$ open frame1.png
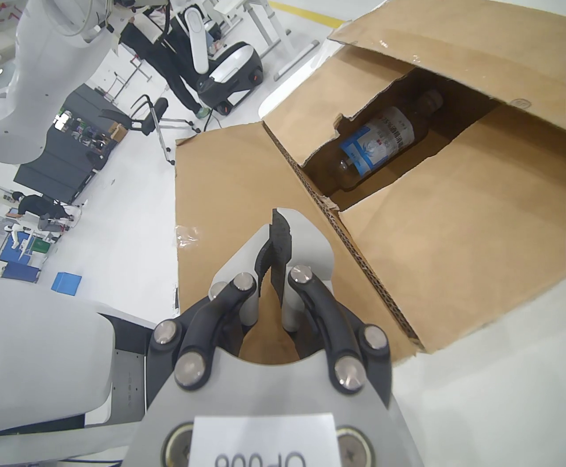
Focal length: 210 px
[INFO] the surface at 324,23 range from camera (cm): 184.4
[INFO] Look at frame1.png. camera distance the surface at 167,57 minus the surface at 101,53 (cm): 155.8
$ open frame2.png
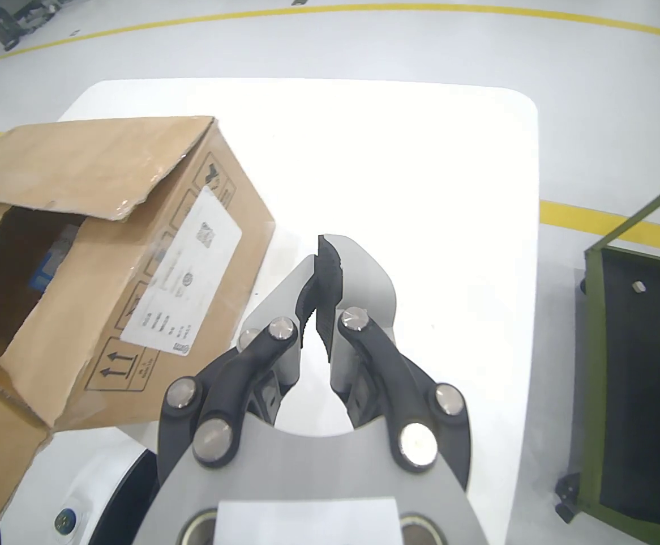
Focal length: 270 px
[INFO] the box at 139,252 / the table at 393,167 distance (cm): 31.2
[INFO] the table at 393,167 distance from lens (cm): 36.1
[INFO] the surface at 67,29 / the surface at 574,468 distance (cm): 540.9
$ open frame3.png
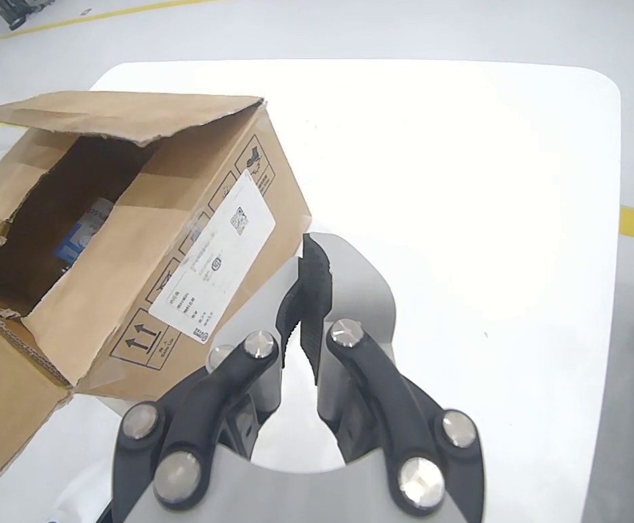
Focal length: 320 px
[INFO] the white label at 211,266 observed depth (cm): 25.0
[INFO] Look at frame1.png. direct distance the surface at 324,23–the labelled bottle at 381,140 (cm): 238.1
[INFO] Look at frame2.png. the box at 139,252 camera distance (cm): 17.7
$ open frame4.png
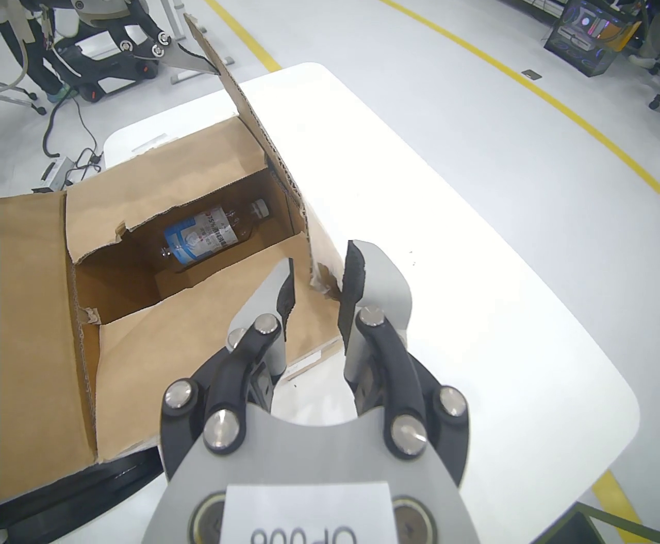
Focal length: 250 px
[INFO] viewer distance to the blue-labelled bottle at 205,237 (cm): 36.1
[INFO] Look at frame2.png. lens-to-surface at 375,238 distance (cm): 32.5
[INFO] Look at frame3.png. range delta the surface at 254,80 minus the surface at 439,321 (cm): 26.3
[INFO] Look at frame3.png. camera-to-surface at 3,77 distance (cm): 278.4
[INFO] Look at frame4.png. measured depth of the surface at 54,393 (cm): 17.9
